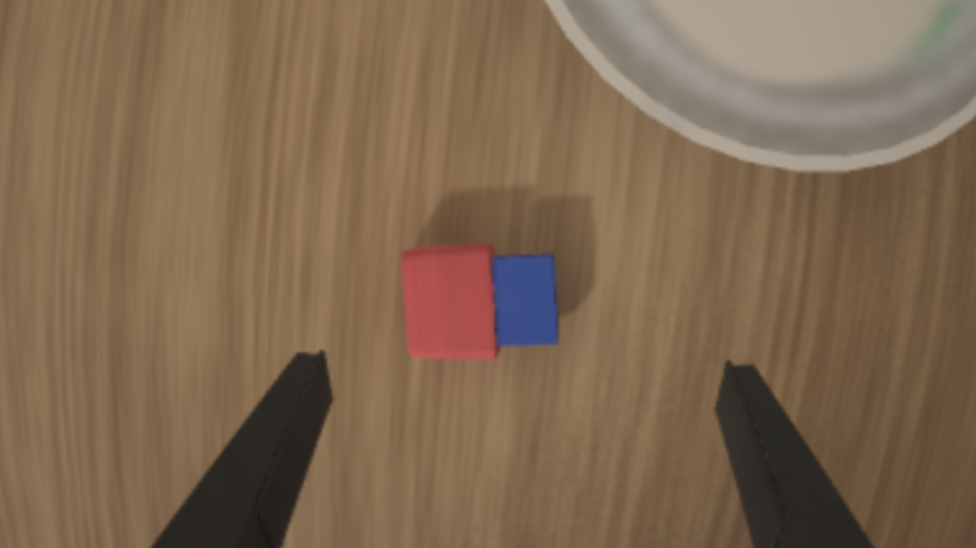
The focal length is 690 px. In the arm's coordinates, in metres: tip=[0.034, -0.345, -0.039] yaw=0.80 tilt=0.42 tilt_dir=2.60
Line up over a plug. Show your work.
Plug: pixel (477, 299)
Going straight down, the gripper lands at: (545, 328)
Gap right in the picture ≈ -0.017 m
Gap up in the picture ≈ 0.007 m
Picture right, in the arm's axes = (cos(yaw), sin(yaw)) = (cos(0.80), sin(0.80)) = (0.697, 0.717)
Picture up, in the arm's axes = (-sin(yaw), cos(yaw)) = (-0.717, 0.697)
Move = gap right × picture right + gap up × picture up = -0.017 × (0.697, 0.717) + 0.007 × (-0.717, 0.697) = (-0.017, -0.007) m
New position = tip + move = (0.034, -0.345) + (-0.017, -0.007) = (0.017, -0.352) m
Distance to move = √((-0.017)² + (-0.007)²) = 0.018 m
Already lined up (within 0.02 m)? 0.018 < 0.02, so yes
